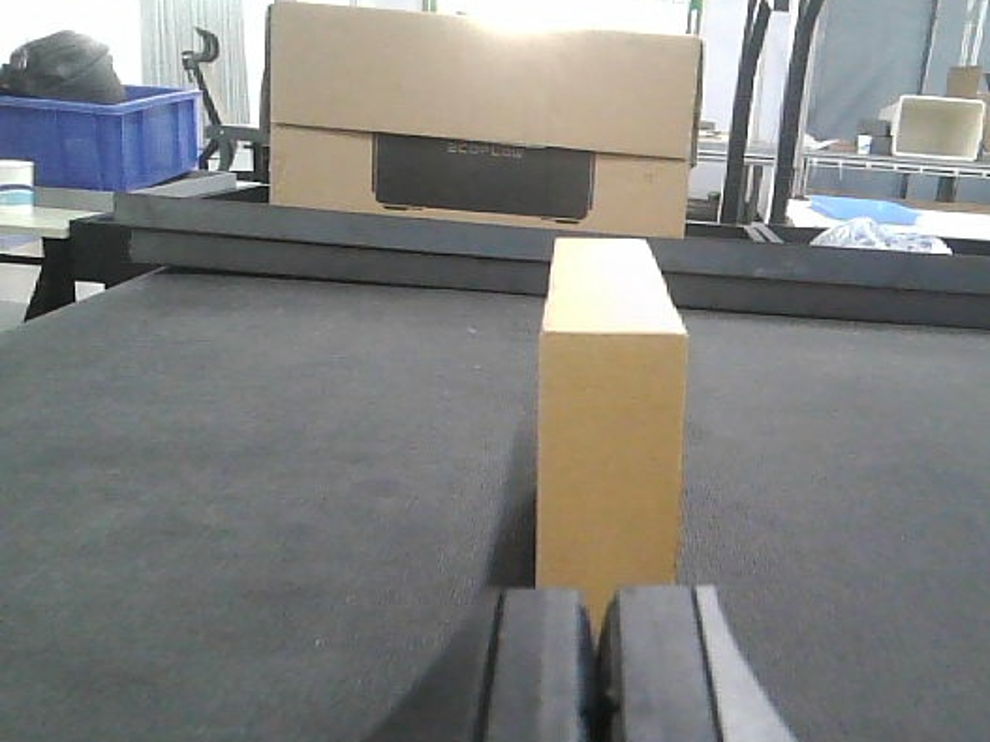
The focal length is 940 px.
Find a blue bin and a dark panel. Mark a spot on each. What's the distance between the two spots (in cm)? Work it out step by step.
Blue bin: pixel (94, 132), depth ≈ 160.9 cm
Dark panel: pixel (483, 181), depth ≈ 102.5 cm
Offset across the image ≈ 75.6 cm
Depth offset = 160.9 - 102.5 = 58.4 cm
Straight-line distance = √(offset across the image² + depth offset²) = √(75.6² + 58.4²) = 95.5 cm
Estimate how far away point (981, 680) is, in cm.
41.1
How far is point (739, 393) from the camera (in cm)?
78.2
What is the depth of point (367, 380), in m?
0.733
